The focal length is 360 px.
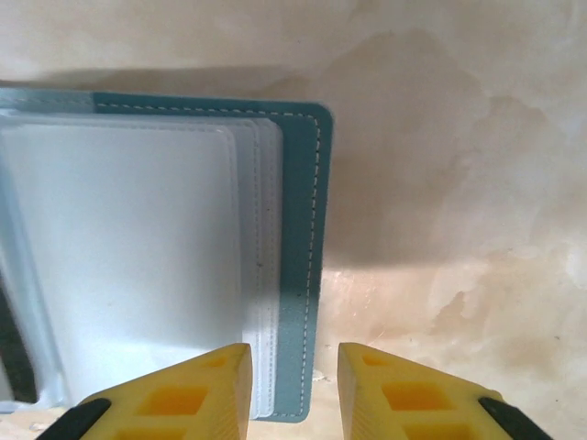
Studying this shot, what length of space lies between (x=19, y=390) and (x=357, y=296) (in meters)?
0.11

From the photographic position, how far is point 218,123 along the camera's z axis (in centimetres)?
9.2

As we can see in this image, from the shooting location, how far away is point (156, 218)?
9.9cm

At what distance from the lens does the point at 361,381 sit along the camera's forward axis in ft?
0.23

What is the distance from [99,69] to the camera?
0.09 m

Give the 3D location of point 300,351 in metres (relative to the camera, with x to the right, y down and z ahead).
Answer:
(0.002, 0.043, 0.121)

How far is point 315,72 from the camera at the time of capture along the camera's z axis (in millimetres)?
93

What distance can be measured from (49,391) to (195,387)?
0.08 meters

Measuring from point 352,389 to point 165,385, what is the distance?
38 mm

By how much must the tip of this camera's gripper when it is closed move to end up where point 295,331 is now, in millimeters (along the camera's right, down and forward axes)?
(0, 0, 24)

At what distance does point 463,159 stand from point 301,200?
5.0 cm

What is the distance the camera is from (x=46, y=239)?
0.10m

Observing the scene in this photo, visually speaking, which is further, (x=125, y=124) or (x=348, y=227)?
(x=348, y=227)

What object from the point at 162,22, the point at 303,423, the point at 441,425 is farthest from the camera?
the point at 303,423

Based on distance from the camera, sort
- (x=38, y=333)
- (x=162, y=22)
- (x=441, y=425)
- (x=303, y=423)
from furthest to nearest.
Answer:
(x=303, y=423) → (x=38, y=333) → (x=162, y=22) → (x=441, y=425)

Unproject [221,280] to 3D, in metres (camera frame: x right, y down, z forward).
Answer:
(-0.022, 0.017, 0.108)

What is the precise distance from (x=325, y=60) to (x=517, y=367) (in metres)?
0.14

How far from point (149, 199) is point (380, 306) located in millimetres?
81

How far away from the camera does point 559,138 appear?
0.347 feet

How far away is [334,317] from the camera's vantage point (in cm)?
12.3

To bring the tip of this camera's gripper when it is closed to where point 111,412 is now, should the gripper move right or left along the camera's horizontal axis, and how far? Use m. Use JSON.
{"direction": "left", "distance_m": 0.031}

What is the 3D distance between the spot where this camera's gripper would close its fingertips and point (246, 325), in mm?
27

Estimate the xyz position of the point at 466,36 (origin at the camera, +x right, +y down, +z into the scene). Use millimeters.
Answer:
(45, -49, 93)

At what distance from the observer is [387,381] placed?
0.07 m

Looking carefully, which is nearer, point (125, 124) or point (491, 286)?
point (125, 124)

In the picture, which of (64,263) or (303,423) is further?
(303,423)

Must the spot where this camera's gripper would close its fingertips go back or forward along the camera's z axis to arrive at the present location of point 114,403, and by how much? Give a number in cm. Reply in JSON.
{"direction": "back", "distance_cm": 3.1}
